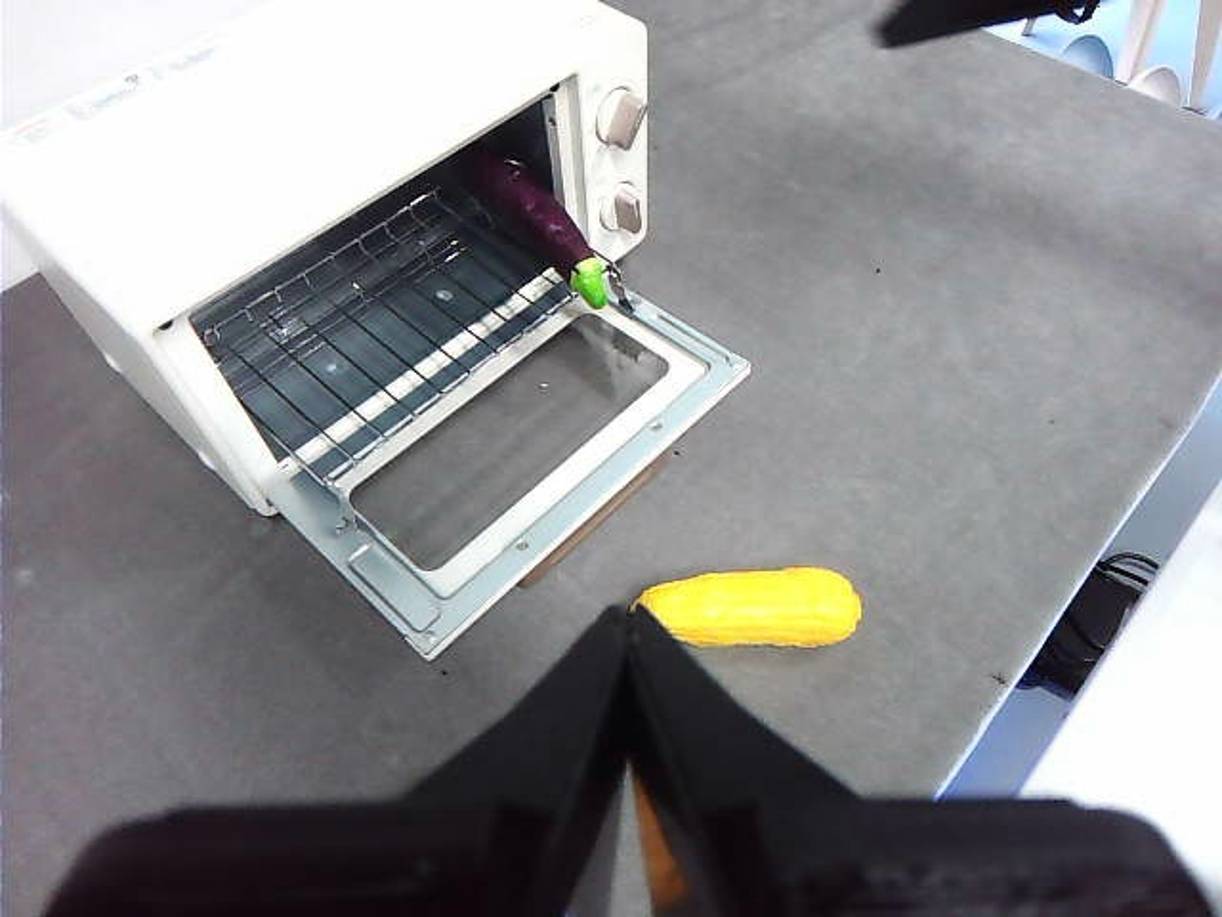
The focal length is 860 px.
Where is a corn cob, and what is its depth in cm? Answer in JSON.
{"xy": [749, 608], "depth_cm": 49.6}
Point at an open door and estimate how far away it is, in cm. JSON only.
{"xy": [518, 461], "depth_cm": 60.9}
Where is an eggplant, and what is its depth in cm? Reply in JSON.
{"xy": [539, 224], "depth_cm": 58.1}
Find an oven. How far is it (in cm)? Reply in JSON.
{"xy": [289, 134], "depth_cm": 49.0}
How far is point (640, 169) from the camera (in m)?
0.632
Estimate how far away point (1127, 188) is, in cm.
75.6
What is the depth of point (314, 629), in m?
0.544
